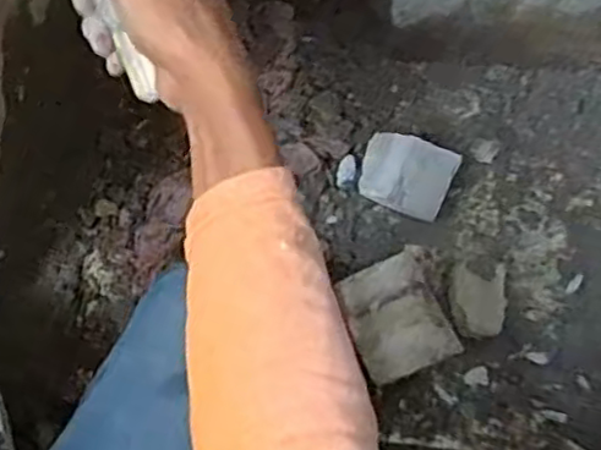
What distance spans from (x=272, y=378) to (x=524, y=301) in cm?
50.4

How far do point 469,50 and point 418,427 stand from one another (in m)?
0.405

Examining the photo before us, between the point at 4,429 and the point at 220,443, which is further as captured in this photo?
the point at 4,429

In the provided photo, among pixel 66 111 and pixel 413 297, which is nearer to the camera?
pixel 413 297

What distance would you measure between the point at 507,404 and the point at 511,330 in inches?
2.79

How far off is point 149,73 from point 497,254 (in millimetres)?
477

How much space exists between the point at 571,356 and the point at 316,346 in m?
0.501

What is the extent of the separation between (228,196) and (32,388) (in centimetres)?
44.7

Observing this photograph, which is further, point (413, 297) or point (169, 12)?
point (413, 297)

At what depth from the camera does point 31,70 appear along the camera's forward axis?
0.797 meters

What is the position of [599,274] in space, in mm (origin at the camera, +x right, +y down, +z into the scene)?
(297, 49, 852)

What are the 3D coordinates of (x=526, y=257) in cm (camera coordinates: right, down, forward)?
(23.0, 3.2, 85.9)

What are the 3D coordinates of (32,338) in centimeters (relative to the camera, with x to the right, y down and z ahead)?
(-26.4, 11.2, 76.7)

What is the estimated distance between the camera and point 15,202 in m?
0.790

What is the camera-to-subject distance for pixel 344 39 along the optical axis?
2.932 feet

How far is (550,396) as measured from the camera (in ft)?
2.659

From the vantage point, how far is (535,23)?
0.887m

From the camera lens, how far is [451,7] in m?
0.815

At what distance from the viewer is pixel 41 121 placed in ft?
2.633

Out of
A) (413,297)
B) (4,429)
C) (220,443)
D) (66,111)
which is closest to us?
(220,443)

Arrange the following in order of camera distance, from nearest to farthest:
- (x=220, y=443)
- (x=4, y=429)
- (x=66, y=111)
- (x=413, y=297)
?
(x=220, y=443), (x=4, y=429), (x=413, y=297), (x=66, y=111)

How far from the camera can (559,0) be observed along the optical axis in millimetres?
802

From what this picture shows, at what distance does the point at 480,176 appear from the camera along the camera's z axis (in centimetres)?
88.7
